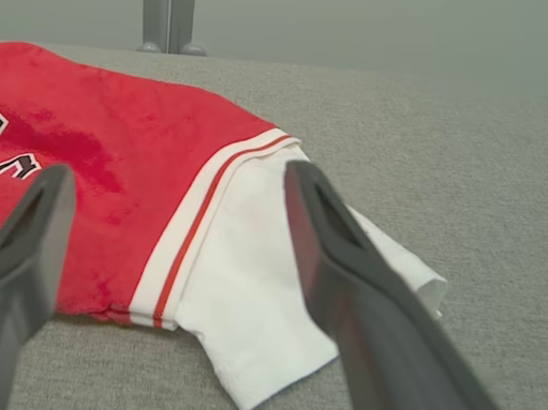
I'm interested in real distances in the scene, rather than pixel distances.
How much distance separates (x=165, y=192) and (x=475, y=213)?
0.17 meters

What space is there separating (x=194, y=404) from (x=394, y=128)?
0.24 m

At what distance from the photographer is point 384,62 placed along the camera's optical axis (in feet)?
2.62

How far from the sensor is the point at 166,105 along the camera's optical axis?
0.29 m

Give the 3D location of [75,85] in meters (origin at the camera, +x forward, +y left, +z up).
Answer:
(0.269, 0.106, 0.064)

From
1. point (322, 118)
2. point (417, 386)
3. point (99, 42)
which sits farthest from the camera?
point (99, 42)

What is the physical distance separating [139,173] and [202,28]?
54.7cm

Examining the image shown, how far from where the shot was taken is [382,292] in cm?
8.3

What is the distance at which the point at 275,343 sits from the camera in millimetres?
217

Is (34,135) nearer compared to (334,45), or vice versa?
(34,135)

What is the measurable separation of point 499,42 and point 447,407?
2.698 feet

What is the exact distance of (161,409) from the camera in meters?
0.19

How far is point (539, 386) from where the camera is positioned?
24.0cm

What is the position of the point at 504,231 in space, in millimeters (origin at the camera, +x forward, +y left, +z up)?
(311, -118, -12)

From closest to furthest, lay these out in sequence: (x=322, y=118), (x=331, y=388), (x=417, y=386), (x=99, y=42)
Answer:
(x=417, y=386) < (x=331, y=388) < (x=322, y=118) < (x=99, y=42)

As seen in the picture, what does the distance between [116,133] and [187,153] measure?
1.55 inches

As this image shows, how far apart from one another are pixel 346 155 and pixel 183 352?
0.572 feet

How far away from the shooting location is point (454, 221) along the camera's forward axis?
310 millimetres

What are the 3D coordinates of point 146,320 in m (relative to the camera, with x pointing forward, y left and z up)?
(0.209, 0.050, -0.045)

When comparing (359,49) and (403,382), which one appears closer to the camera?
(403,382)

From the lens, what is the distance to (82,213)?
226mm

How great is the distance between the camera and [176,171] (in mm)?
266

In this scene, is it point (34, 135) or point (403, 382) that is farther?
point (34, 135)
